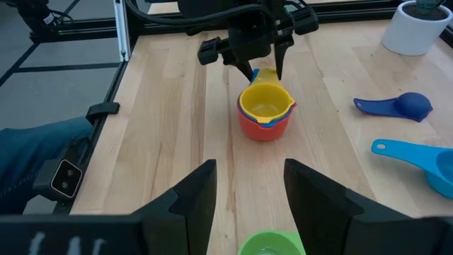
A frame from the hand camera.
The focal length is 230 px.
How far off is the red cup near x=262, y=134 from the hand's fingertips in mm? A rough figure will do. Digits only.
241
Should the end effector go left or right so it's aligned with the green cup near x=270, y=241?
right
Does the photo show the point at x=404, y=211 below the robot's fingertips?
yes
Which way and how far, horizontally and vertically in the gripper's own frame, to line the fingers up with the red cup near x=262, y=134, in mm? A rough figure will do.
42 to the right and 74 down
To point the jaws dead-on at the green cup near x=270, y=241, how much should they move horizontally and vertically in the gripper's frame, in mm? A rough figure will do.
37 to the right and 151 down
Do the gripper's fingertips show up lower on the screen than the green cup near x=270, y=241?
no
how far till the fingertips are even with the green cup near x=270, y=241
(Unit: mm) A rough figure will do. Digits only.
97
